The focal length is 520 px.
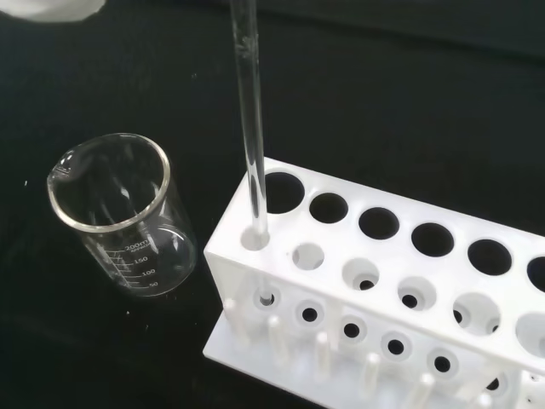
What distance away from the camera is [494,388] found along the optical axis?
0.31m

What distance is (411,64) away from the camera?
0.47m

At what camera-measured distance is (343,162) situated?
16.24 inches

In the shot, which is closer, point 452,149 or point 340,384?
point 340,384

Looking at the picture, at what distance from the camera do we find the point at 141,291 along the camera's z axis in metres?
0.35

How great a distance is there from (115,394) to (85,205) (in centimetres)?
11.8

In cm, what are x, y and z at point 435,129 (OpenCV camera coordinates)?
(13.1, -6.1, 42.4)

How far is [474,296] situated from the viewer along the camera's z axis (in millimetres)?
257

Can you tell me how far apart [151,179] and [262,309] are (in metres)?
0.11

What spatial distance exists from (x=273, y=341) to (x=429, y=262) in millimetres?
95

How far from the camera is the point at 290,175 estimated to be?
304 mm

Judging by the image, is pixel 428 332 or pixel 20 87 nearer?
pixel 428 332

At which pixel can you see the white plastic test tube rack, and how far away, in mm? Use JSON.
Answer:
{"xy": [400, 282], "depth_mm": 258}

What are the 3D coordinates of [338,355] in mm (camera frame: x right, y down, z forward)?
(39, 93, 321)

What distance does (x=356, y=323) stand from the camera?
1.097ft

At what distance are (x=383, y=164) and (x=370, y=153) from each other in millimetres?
14

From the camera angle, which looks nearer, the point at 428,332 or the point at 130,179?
the point at 428,332

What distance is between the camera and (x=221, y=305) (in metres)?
0.35
